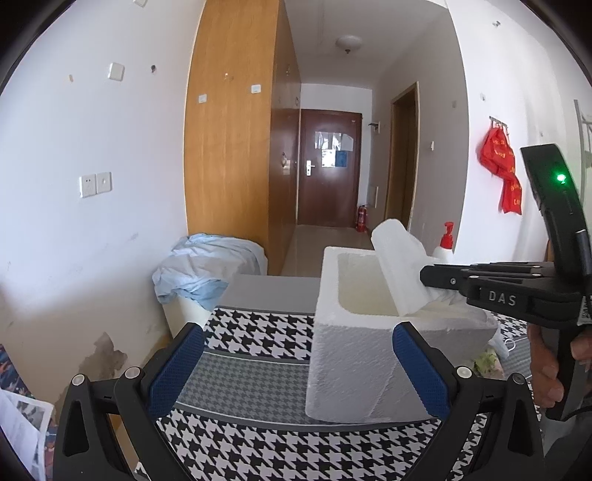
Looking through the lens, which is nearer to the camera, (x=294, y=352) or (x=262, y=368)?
(x=262, y=368)

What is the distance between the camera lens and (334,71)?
247.7 cm

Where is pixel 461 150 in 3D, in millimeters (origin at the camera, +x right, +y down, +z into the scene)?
(1097, -716, 1106)

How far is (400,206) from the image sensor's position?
8.625 ft

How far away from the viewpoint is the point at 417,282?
0.20 m

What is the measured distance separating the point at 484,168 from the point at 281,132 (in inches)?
60.38

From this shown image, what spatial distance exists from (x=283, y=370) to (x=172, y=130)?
143.1 cm

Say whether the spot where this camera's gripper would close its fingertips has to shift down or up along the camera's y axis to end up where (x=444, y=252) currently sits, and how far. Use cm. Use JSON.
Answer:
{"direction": "up", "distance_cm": 4.5}

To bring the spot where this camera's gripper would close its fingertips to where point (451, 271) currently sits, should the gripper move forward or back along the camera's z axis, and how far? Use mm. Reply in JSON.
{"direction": "forward", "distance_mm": 24}

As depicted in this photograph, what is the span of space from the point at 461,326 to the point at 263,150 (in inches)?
53.23

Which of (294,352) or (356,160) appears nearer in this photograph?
(294,352)

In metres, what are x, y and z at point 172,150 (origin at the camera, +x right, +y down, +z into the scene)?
(-0.767, -0.655, 1.129)

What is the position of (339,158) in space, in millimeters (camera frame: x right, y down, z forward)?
(706, -1667, 3515)

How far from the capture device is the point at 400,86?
1.90 metres

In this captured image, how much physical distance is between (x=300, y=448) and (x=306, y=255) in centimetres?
252.5

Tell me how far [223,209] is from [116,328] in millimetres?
974

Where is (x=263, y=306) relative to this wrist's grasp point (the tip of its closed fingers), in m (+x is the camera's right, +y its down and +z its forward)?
(-0.069, 0.065, 0.327)

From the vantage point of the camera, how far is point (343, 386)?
187 mm

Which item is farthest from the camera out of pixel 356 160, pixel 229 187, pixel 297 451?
pixel 356 160

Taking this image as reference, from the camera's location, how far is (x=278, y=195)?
175.5cm

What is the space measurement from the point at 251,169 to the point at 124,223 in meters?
0.80

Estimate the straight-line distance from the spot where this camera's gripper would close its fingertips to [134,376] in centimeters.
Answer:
9.3

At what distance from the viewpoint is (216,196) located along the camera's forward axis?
4.510ft

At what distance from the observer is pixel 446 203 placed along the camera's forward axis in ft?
4.51

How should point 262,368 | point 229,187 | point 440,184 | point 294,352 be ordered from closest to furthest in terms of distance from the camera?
1. point 262,368
2. point 294,352
3. point 229,187
4. point 440,184

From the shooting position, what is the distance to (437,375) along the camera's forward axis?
0.06 metres

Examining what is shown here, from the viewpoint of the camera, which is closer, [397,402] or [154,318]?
[397,402]
